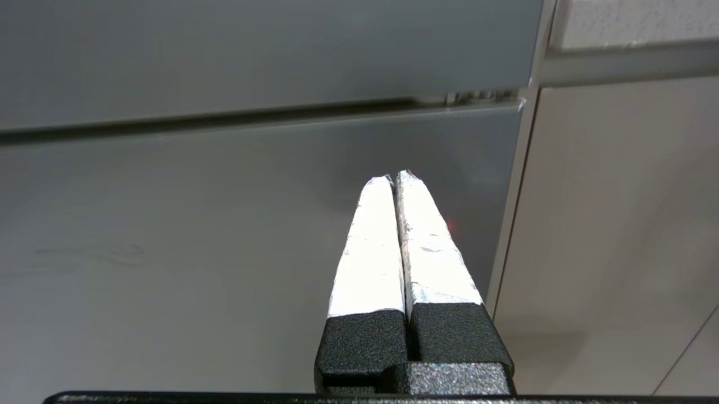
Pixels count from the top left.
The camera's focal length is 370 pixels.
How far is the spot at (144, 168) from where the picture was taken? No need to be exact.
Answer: 27 centimetres
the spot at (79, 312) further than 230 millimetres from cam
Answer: Yes
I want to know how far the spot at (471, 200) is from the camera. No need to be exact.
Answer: 30 centimetres
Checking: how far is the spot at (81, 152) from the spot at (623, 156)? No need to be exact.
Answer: 49 centimetres
